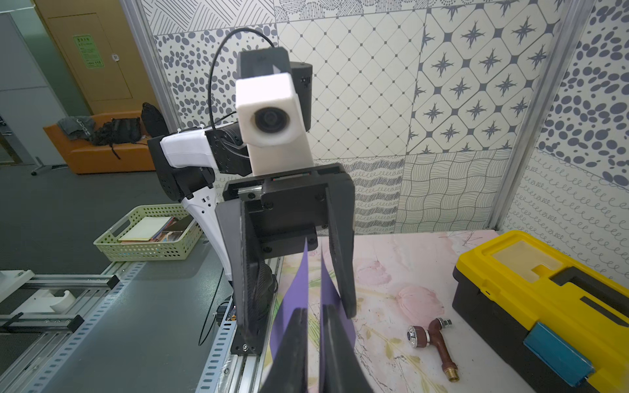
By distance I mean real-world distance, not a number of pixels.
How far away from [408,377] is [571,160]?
0.615m

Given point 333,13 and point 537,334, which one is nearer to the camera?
point 537,334

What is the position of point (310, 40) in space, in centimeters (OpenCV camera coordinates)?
(-0.2, -35.4, 55.0)

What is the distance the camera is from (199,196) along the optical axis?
460 mm

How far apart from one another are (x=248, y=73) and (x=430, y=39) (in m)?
0.610

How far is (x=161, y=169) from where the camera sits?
1.422 ft

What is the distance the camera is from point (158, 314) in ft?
1.915

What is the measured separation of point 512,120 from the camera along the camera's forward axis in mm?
631

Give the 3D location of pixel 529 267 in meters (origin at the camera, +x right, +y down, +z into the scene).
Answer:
(0.410, 0.132, 0.412)

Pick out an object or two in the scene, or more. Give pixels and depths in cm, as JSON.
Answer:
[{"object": "brown T-shaped pipe fitting", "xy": [434, 343], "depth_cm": 46.9}]

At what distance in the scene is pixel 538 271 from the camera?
1.319 ft

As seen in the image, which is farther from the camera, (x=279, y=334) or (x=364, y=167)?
(x=364, y=167)

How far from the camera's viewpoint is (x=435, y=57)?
0.560 m

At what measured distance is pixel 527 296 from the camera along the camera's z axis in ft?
1.213

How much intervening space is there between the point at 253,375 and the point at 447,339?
1.405ft

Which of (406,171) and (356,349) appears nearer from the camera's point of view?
(356,349)

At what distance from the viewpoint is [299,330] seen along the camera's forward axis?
77 millimetres

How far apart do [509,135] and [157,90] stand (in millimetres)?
1030
